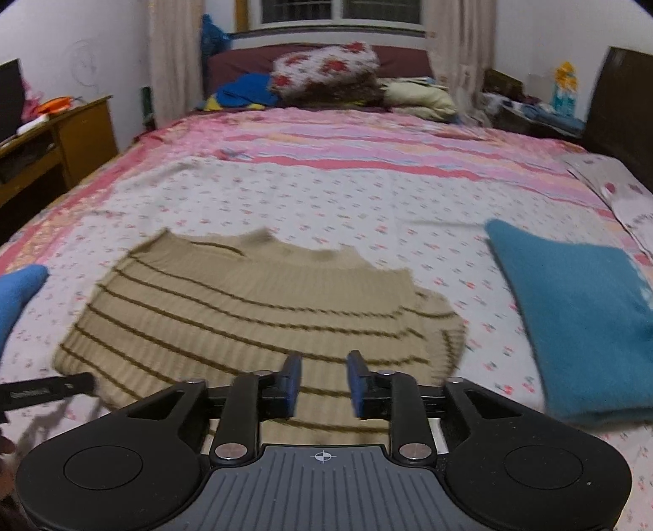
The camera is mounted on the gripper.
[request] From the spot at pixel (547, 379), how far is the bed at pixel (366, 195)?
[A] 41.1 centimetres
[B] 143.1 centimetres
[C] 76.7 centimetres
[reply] A
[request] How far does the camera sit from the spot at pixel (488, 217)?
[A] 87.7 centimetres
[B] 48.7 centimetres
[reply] B
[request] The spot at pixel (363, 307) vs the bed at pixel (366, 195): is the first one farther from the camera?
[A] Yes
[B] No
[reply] B
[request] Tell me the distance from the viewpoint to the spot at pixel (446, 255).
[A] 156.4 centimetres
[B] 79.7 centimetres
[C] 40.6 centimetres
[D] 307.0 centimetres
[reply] C
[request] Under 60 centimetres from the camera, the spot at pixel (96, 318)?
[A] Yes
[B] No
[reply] A
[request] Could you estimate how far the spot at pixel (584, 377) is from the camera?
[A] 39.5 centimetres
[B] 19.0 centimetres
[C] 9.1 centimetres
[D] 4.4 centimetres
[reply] B
